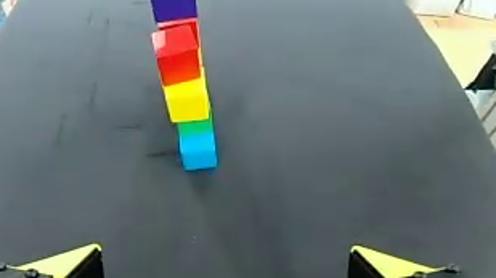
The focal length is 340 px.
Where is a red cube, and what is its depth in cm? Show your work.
Position in the image: (174, 44)
Edges: (156, 59), (196, 49)
Apparent span = √((196 − 156)² + (59 − 49)²) = 41 px
Actual span ≈ 2.9 cm
Distance = focal length × actual span / apparent span = 340 × 2.9 / 41 = 24.0 cm
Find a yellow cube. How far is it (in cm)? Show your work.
Position in the image: (185, 97)
Edges: (168, 103), (207, 95)
Apparent span = √((207 − 168)² + (103 − 95)²) = 40 px
Actual span ≈ 3.0 cm
Distance = focal length × actual span / apparent span = 340 × 3.0 / 40 = 25.5 cm
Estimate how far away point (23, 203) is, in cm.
29.1
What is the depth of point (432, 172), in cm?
29.8
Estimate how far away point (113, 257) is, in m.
0.262
